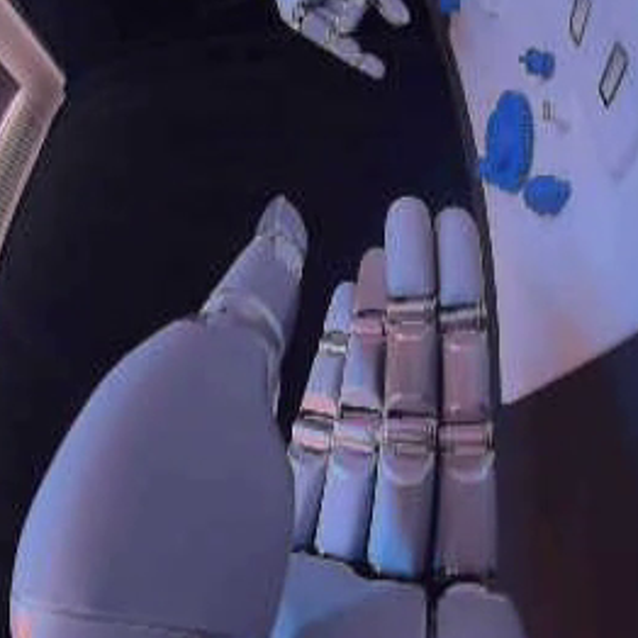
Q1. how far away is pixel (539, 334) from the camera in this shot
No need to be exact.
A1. 19 cm

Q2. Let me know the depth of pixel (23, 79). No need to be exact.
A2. 106 cm

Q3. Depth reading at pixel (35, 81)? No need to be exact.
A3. 113 cm

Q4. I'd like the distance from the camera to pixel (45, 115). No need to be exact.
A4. 119 cm

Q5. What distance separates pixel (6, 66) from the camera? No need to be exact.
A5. 96 cm

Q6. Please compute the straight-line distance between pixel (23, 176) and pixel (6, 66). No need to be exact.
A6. 49 cm

